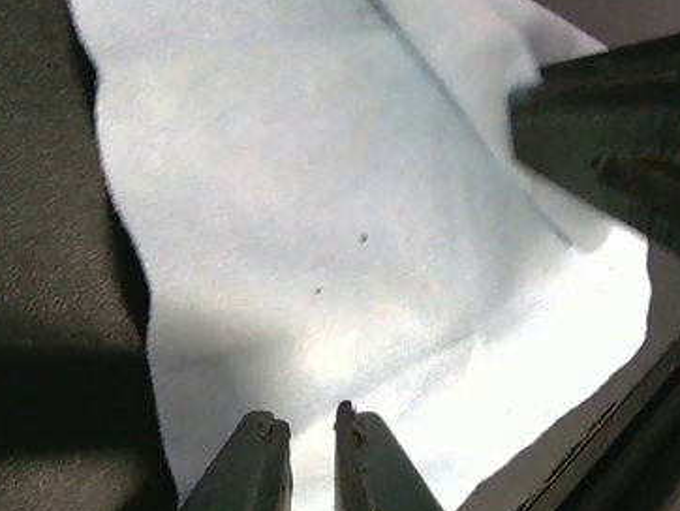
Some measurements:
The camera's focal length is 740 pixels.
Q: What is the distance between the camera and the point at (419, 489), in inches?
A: ~2.8 inches.
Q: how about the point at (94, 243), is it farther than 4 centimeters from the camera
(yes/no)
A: Yes.
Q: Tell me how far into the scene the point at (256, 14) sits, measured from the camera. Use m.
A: ~0.093 meters.
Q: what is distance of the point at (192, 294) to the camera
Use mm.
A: ~91 millimeters.
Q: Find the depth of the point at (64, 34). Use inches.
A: ~3.0 inches.
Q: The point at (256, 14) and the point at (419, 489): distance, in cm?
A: ~6.0 centimeters.
